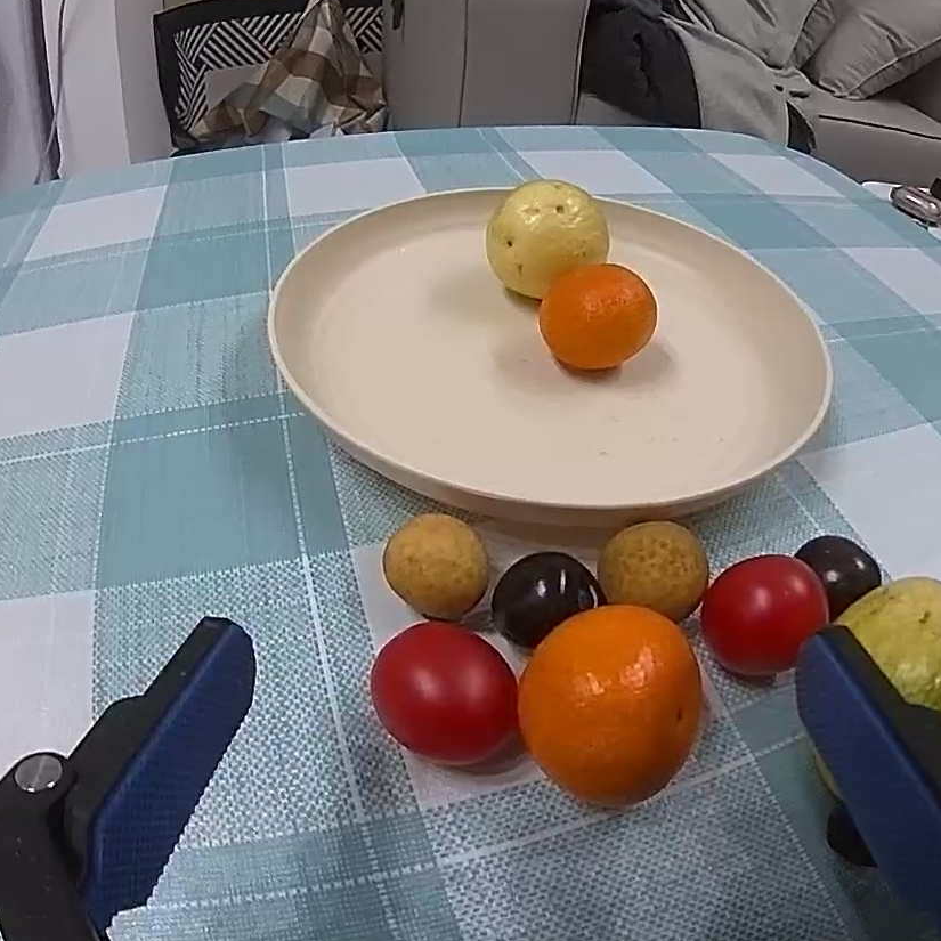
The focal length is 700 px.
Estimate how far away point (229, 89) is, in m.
1.395
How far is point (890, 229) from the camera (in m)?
0.417
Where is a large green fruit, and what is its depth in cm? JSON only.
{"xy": [931, 638], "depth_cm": 11.6}
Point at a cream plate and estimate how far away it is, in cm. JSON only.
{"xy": [399, 339], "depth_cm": 23.7}
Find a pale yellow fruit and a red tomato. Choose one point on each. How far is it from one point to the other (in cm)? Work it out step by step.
Pale yellow fruit: at (544, 230), depth ~ 24.2 cm
Red tomato: at (443, 694), depth ~ 12.7 cm
Offset in the image plane ~ 12.4 cm
Depth offset = 24.2 - 12.7 = 11.5 cm
Total distance = sqrt(offset in the image plane**2 + depth offset**2) = sqrt(12.4**2 + 11.5**2) = 16.9 cm
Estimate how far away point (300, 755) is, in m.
0.134
